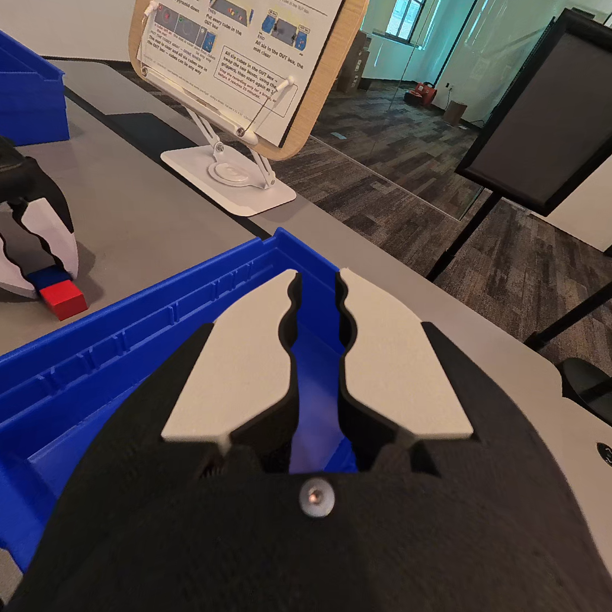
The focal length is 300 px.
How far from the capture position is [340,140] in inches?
119.44

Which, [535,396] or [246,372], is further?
[535,396]

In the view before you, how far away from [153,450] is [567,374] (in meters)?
1.962

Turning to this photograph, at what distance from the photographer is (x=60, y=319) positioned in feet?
1.029

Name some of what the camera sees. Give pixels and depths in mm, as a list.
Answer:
- blue plastic bin [10, 86]: 404 mm
- printed sheet [242, 28]: 369 mm

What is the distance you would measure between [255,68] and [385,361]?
449 millimetres

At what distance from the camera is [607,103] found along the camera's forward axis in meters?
0.517

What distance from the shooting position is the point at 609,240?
114.60 inches

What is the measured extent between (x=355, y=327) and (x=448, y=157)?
181.48 inches

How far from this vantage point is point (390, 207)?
91.28 inches

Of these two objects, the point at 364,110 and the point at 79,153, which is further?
the point at 364,110

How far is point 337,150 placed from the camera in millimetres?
2829

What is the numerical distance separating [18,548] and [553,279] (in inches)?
117.80

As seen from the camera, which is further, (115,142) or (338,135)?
(338,135)

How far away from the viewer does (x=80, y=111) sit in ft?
1.890

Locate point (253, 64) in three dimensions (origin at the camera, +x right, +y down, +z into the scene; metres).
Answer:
(-0.068, -0.317, 0.377)

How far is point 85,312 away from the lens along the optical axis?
32.8 centimetres

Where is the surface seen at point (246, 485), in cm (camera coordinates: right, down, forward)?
(-1.0, 3.1, 5.5)
